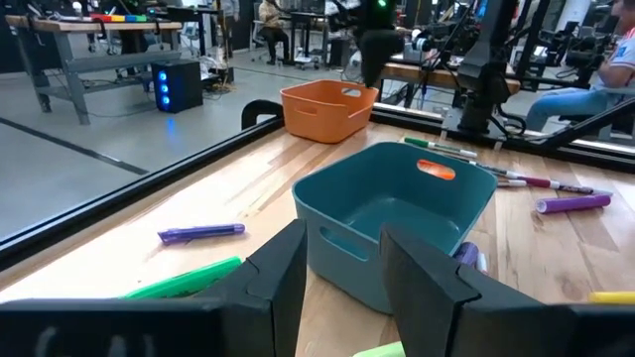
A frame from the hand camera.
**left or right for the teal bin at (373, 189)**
My answer: right.

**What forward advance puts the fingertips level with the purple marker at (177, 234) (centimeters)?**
19.8 centimeters.

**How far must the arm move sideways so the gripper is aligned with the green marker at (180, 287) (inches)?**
Roughly 5.1 inches left.

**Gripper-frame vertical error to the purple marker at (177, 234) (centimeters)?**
Go 11.1 centimeters down.

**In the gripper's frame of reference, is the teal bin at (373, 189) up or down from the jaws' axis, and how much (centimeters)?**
It's 9.9 centimeters down in the gripper's frame.

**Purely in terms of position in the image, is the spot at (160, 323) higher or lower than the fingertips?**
In the image, the spot at (160, 323) appears lower than the fingertips.

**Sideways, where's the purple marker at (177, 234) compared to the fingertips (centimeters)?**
About 15.9 centimeters left.

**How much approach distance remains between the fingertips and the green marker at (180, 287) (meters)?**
Approx. 0.127 meters.

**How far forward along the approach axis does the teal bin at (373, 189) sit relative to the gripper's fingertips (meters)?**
Still 0.297 meters.

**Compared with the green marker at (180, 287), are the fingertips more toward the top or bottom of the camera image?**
The fingertips are closer to the top edge than the green marker at (180, 287).

